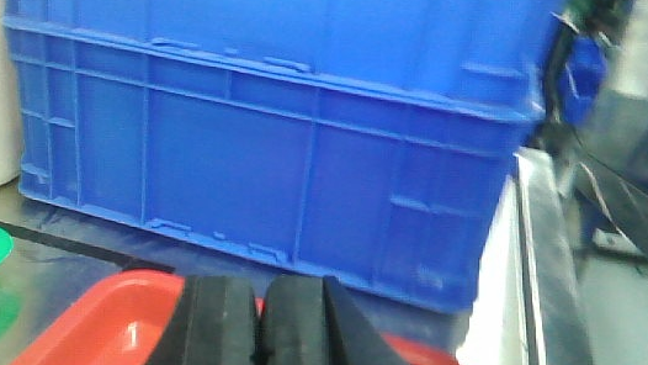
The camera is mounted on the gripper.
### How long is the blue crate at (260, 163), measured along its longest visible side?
around 392 millimeters

